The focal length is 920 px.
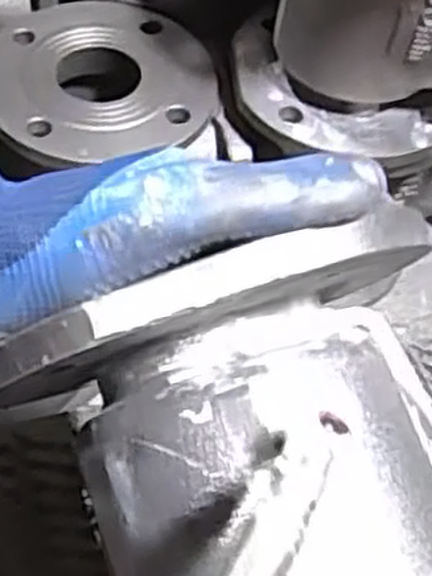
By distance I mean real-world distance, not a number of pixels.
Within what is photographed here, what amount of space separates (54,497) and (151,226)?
0.26m

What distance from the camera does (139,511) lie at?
30.4 centimetres

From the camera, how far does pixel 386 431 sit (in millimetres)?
310

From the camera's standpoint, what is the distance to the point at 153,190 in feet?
0.88

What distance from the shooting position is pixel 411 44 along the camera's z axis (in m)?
0.59

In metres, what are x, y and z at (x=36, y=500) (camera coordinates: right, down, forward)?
(-0.094, 0.110, 0.481)

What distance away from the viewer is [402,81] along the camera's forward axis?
62.9 centimetres

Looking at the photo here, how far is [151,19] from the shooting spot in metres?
0.72

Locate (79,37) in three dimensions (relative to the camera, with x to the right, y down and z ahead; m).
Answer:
(-0.106, -0.196, 0.703)

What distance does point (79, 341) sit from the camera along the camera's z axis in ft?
0.90

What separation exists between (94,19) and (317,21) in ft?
0.66

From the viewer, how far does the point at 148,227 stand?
0.26 m

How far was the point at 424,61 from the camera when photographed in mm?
608

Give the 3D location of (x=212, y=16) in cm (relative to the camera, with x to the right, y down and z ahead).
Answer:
(-0.3, -21.5, 71.9)
